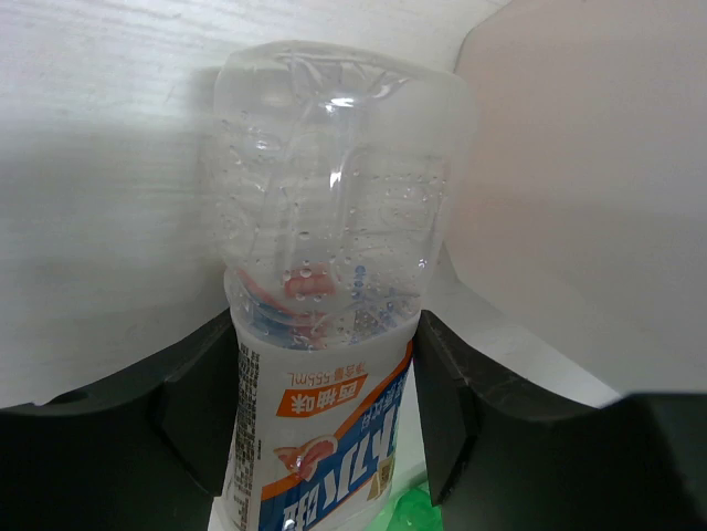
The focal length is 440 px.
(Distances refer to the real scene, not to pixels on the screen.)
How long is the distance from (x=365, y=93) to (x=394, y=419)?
11.2 cm

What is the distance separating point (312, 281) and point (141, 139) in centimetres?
6.5

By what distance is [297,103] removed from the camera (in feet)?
0.470

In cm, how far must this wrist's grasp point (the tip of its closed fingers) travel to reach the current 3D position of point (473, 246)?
7.4

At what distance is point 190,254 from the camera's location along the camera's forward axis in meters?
0.147

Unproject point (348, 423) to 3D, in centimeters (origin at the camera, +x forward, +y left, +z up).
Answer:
(12.3, -0.1, -4.4)

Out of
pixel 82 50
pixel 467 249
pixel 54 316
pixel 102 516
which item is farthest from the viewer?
pixel 467 249

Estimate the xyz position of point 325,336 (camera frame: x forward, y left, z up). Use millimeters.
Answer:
(115, 5, -18)

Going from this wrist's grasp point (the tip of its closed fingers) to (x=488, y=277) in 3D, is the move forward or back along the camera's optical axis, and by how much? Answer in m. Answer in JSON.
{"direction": "forward", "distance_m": 0.034}

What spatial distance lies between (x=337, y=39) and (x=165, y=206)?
79 millimetres

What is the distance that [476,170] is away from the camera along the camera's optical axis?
16.9cm

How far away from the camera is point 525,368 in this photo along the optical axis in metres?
0.294

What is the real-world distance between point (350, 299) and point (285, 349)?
0.027 meters

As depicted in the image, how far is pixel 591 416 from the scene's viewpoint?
4.2 cm

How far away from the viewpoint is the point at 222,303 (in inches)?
6.31

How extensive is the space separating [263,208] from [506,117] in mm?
90

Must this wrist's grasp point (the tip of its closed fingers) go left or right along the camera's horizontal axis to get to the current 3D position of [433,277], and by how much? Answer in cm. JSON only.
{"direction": "right", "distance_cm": 4.8}

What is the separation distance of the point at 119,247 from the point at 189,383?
0.067 meters

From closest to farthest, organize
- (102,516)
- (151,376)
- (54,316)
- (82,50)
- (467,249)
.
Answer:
(102,516) < (151,376) < (82,50) < (54,316) < (467,249)

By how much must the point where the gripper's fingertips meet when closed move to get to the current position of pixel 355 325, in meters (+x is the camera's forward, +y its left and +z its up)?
(-0.028, -0.008, 0.001)

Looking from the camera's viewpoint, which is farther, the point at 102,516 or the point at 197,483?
the point at 197,483

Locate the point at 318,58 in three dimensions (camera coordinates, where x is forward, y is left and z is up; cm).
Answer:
(14.2, 0.9, 7.0)

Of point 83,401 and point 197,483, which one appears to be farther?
point 197,483

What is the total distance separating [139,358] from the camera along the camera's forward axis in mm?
152

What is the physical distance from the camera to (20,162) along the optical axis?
11.4 cm

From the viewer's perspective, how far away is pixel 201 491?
98mm

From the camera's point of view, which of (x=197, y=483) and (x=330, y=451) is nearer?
(x=197, y=483)
